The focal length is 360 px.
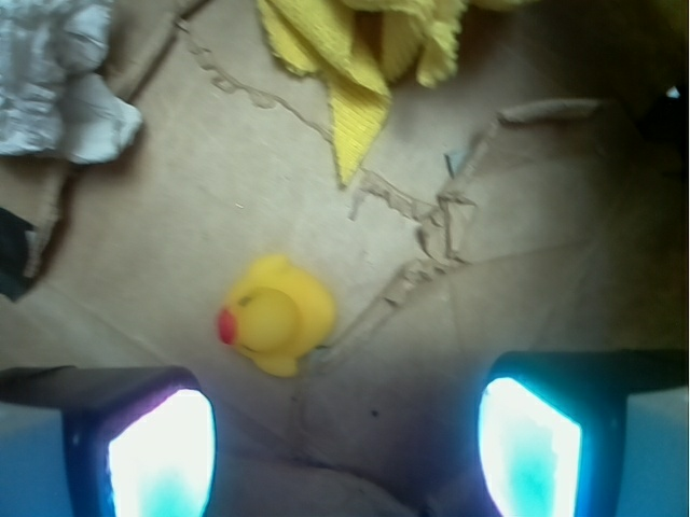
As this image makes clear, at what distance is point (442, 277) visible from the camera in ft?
0.386

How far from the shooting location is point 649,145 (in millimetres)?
105

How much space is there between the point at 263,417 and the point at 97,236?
81 mm

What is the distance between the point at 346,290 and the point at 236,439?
6.1cm

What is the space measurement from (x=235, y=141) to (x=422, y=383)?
10.1 centimetres

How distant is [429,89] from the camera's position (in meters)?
0.119

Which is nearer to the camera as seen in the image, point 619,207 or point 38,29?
point 38,29

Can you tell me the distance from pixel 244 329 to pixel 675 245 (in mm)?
134

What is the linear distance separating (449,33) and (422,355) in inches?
3.63

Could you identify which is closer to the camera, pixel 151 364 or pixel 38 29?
pixel 38 29

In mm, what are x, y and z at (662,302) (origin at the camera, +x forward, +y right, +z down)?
(103, 106, 12)

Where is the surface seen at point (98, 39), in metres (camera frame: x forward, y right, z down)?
(0.093, -0.065, -0.064)

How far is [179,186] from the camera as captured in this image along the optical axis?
116 mm

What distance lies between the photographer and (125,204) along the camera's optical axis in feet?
0.375

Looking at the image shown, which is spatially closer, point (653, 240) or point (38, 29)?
point (38, 29)

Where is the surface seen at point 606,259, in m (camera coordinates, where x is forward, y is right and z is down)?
(0.111, 0.092, -0.002)

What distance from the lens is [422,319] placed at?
0.386ft

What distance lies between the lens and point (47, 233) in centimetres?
10.4

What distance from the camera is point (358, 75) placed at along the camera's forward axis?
104 mm

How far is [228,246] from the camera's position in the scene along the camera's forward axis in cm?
11.7

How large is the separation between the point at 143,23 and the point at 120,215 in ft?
0.215
